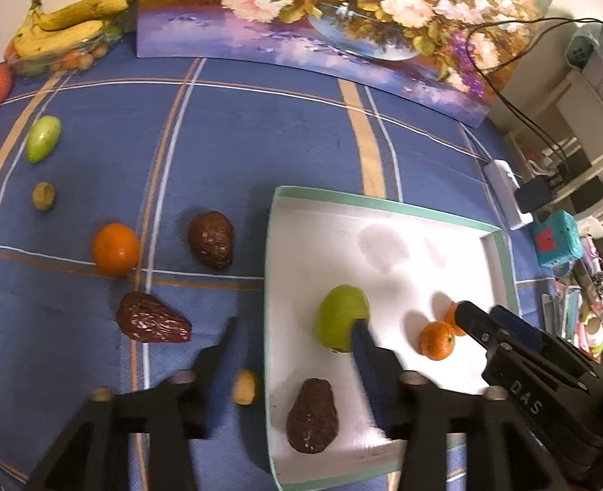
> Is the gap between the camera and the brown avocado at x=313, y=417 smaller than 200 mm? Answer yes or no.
yes
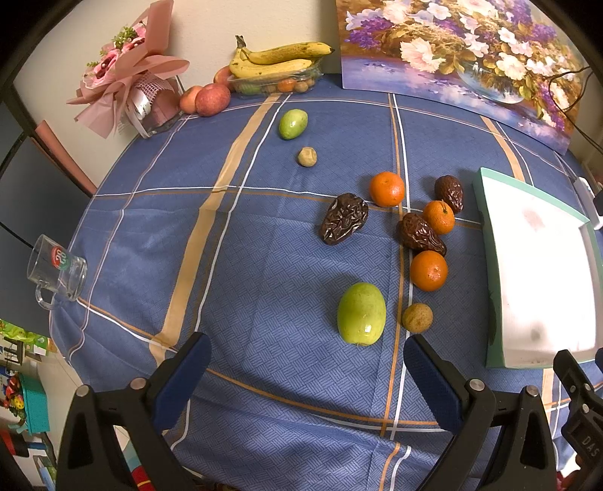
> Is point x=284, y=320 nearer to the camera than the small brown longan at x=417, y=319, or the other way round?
the small brown longan at x=417, y=319
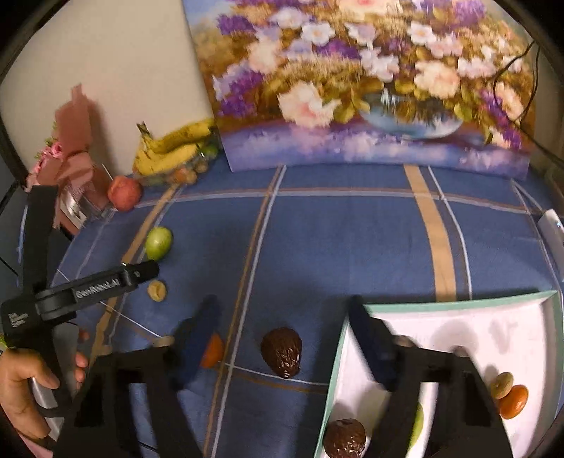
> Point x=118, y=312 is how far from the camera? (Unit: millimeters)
roughly 236 mm
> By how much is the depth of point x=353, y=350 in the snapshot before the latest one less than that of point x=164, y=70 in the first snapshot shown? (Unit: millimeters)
86 mm
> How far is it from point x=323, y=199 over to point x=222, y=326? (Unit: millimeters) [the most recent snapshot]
roughly 189 mm
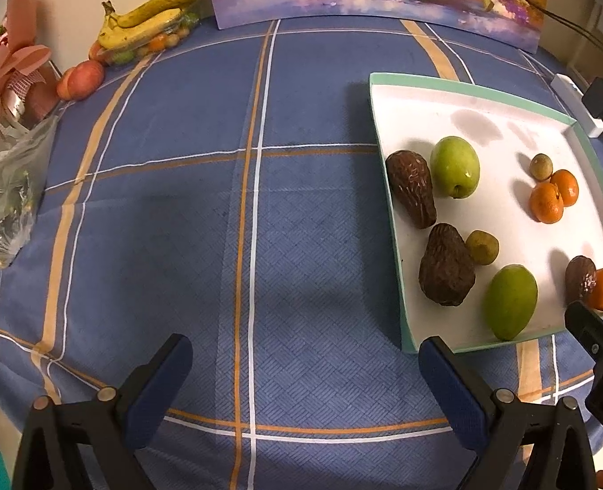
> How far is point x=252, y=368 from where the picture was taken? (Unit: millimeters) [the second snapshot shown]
roughly 184 mm
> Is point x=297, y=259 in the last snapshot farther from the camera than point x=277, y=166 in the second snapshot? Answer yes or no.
no
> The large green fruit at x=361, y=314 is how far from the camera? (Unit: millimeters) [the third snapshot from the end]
roughly 159 mm
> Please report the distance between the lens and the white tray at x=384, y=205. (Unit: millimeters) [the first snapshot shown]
roughly 244 mm
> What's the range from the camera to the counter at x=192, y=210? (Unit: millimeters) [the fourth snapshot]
roughly 201 mm
